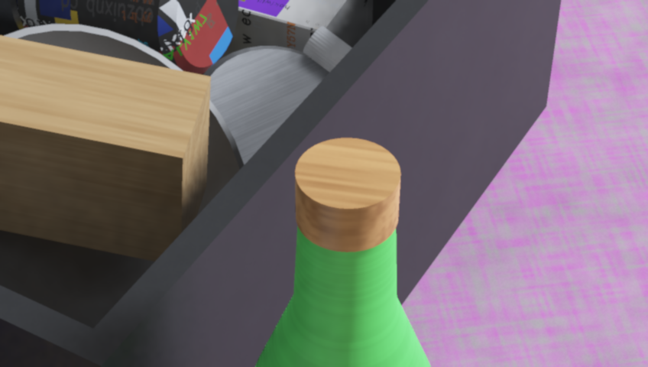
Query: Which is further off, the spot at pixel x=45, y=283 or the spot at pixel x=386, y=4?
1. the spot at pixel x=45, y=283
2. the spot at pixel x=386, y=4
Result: 2.
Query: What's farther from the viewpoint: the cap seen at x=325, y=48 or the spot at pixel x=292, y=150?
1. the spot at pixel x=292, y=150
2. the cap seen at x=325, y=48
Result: 2.
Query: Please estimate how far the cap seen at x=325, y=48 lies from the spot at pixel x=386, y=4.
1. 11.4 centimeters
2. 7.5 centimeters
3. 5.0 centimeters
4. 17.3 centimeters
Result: 1.
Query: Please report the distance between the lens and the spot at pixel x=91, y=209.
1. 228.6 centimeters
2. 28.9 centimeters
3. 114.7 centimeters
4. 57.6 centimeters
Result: 4.
